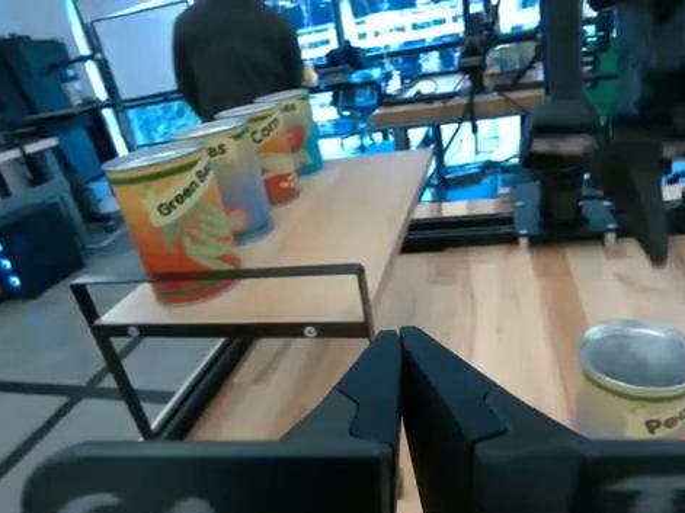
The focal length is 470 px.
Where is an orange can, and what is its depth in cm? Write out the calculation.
Pixel: (262, 115)
Endpoints: (244, 106), (299, 193)
Size in the image = sqrt((299 - 244)^2 + (193 - 106)^2) = 103 px
Real size ≈ 10.3 cm
Distance = focal length * real size / size in the image = 470 * 10.3 / 103 = 47.0 cm
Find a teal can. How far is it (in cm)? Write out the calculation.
Pixel: (291, 101)
Endpoints: (279, 91), (322, 167)
Size in the image = sqrt((322 - 279)^2 + (167 - 91)^2) = 87 px
Real size ≈ 10.3 cm
Distance = focal length * real size / size in the image = 470 * 10.3 / 87 = 55.6 cm
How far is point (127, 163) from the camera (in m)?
0.298
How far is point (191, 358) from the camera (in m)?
1.995
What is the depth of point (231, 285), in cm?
33.4
